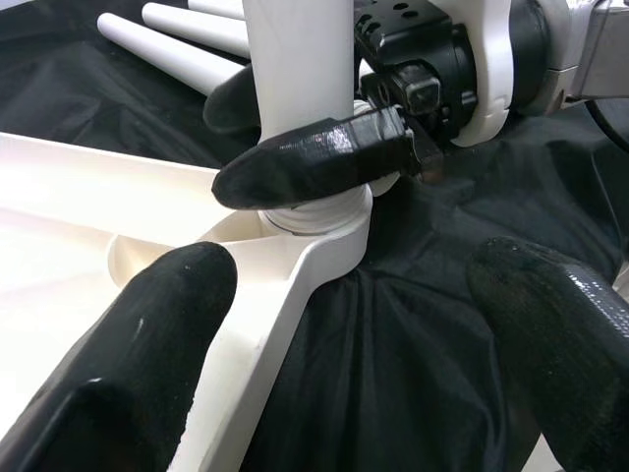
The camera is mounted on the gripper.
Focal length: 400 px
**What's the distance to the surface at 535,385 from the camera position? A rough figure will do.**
Somewhere near 7 centimeters.

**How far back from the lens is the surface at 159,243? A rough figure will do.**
The surface at 159,243 sits about 20 centimeters away.

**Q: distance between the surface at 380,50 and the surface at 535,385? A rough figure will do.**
12 centimeters

